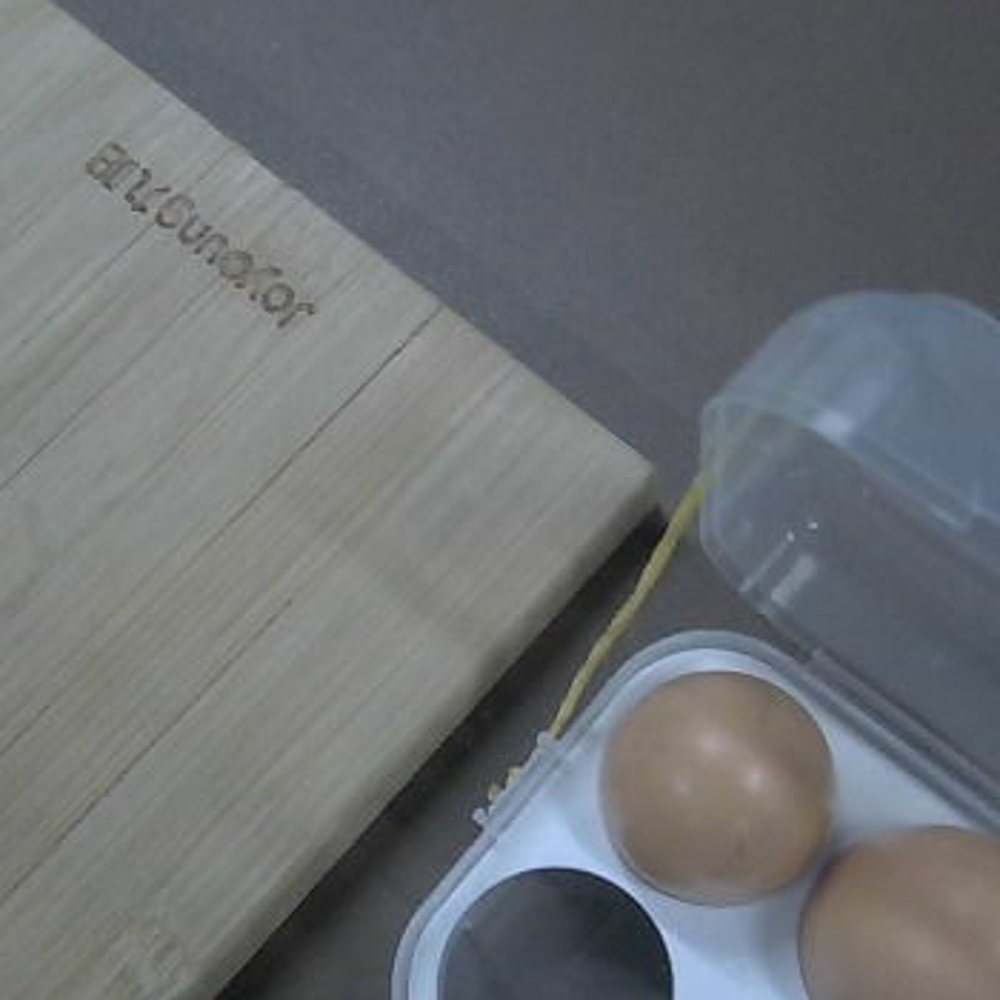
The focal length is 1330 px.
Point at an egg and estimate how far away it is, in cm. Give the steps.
Location: (718, 770)
Edge pixels: (717, 672), (717, 904)
Size in pixels = 904 − 672 = 232 px
Actual size ≈ 4.2 cm
Distance = focal length × actual size / size in pixels = 1330 × 4.2 / 232 = 24.1 cm
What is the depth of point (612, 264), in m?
0.32
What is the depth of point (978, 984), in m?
0.21
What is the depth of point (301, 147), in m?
0.34
